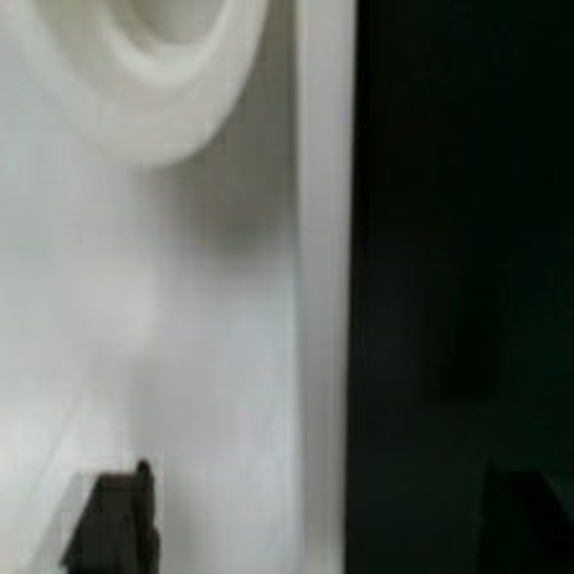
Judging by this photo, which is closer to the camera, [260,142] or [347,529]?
[260,142]

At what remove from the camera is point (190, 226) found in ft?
0.270

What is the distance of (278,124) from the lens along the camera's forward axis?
3.08 inches

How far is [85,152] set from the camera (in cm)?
7.8

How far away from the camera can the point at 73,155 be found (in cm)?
7.8

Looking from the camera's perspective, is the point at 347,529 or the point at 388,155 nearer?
the point at 388,155

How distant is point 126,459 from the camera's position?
96 mm

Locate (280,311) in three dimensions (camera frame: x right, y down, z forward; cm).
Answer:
(-0.2, 0.4, 8.7)

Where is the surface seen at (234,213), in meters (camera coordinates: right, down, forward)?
(-0.011, -0.008, 0.082)

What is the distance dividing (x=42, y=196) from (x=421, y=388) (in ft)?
0.276

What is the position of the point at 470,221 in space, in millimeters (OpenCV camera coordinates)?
(37, -7, 85)

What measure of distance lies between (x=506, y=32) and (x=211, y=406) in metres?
0.074

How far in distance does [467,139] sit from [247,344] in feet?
0.168

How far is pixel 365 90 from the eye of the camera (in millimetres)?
78

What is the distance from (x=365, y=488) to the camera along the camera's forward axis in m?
0.101

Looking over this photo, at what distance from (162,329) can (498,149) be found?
0.072 meters

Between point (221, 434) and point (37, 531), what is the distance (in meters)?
0.050

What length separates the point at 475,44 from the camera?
0.077 m

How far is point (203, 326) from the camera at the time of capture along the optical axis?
0.087 meters
